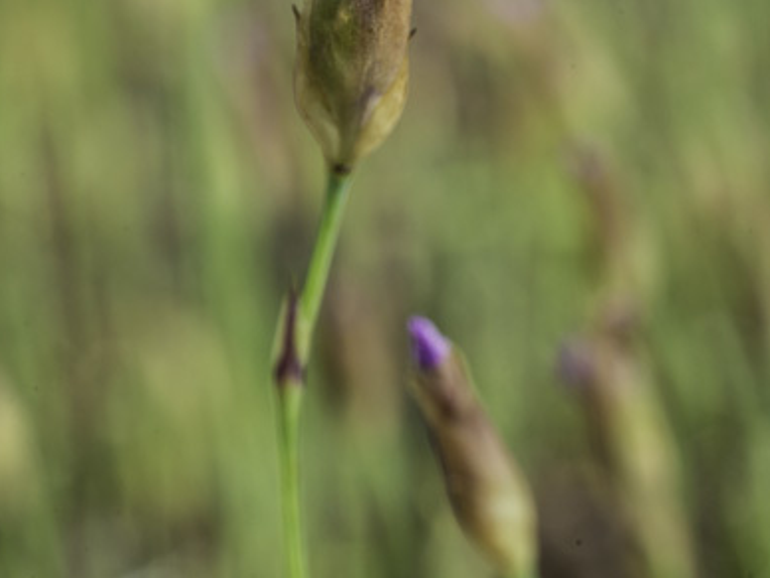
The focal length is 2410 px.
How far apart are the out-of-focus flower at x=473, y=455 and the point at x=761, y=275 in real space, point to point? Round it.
around 5 centimetres
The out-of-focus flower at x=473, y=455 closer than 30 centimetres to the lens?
yep
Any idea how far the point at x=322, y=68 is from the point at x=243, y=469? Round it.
around 8 centimetres
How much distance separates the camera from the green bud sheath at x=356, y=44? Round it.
around 12 centimetres
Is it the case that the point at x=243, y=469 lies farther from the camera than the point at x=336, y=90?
yep
